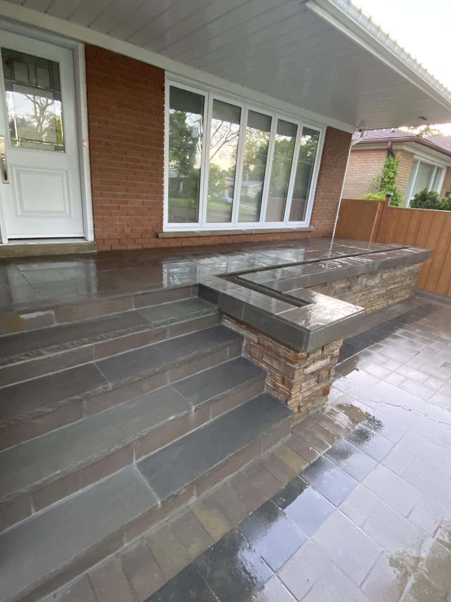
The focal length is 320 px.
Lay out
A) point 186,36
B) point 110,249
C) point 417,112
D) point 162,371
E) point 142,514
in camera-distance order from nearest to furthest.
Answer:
point 142,514 < point 162,371 < point 186,36 < point 110,249 < point 417,112

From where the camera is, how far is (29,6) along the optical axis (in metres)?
2.68

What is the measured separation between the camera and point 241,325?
2.59m

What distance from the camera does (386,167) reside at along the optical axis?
9.54m

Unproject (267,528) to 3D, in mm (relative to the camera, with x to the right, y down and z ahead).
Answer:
(216, 1181, 1670)

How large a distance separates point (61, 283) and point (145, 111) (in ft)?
8.19

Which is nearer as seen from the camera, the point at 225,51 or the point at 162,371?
the point at 162,371

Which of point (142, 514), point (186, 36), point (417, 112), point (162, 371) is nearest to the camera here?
point (142, 514)

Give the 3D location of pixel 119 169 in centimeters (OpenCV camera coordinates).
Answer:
(-128, -158, 374)

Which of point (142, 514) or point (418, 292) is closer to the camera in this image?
point (142, 514)

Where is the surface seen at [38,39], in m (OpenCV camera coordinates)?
(-1.80, -2.53, 2.97)

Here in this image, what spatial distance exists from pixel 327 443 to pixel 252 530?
2.92ft

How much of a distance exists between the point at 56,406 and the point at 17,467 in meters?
0.29

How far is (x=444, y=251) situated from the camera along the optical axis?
6193 millimetres

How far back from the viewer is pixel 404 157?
9.68 metres

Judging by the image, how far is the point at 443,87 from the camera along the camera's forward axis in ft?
13.8

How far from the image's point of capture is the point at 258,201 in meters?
5.85

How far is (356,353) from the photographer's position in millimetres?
3695

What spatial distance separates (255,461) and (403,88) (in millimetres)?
4781

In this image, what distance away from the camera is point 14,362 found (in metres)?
1.70

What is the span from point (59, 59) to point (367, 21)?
9.76 ft

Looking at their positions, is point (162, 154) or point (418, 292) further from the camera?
point (418, 292)

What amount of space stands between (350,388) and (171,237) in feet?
9.80
